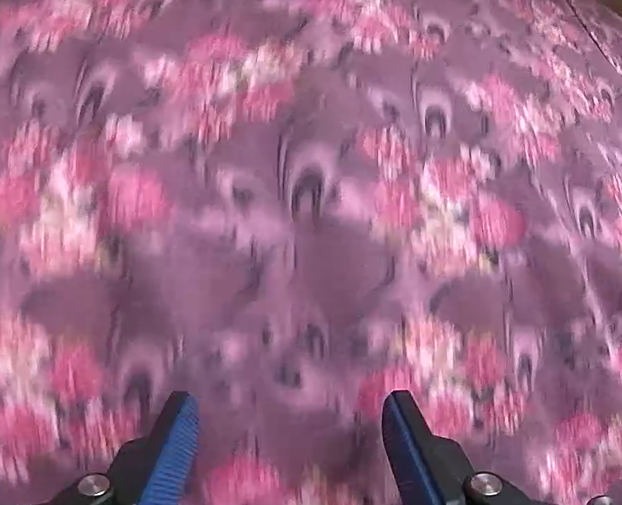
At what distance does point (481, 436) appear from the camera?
0.144 metres

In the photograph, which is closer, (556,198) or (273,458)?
(273,458)

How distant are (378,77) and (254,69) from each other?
0.186 feet

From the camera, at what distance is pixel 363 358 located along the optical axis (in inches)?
5.72

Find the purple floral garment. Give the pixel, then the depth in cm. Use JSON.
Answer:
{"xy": [311, 195], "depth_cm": 16.2}

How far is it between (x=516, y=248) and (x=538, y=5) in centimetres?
23.5

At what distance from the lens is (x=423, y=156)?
0.177 m

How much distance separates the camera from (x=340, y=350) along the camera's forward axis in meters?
0.146

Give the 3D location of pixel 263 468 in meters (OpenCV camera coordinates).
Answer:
(-0.015, 0.069, 0.127)

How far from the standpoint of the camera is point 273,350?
0.144 meters

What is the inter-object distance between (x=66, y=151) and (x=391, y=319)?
14.3cm

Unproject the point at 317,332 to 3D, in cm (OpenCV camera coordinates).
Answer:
(0.2, 2.8, 14.8)

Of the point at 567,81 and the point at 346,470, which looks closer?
the point at 346,470

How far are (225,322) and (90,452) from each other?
6.5cm

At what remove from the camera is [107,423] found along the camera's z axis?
0.122 m

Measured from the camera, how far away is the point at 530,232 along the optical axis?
17.9 cm

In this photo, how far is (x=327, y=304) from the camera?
0.497ft
